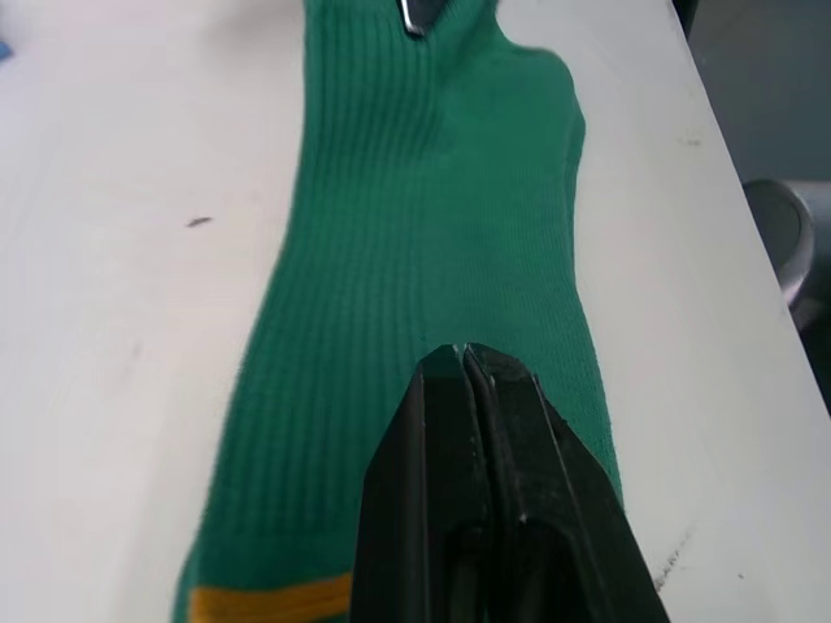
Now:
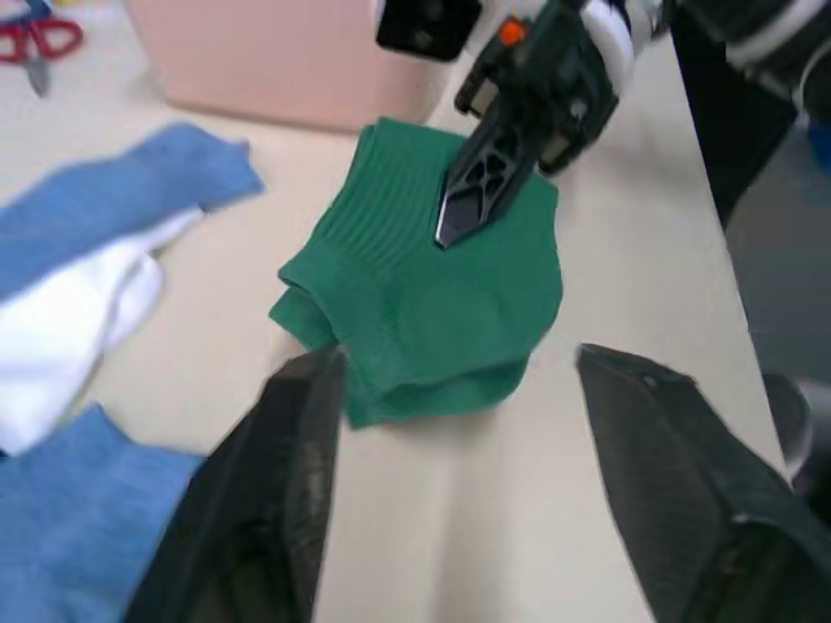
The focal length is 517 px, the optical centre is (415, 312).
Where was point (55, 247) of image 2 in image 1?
out of view
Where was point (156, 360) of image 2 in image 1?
out of view
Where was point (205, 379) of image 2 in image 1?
out of view
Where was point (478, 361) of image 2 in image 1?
moved
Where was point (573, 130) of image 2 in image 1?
out of view
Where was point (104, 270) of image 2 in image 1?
out of view
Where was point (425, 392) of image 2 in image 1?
moved
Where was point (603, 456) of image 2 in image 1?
on the gripper
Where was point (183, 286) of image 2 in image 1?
out of view
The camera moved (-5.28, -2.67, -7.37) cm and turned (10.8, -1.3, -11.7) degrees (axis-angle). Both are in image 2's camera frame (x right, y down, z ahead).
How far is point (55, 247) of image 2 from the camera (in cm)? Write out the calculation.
In image 1: out of view, so can't triangulate
Depth ≈ 25.8 cm
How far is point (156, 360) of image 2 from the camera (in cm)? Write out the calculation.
In image 1: out of view, so can't triangulate
Depth ≈ 22.3 cm
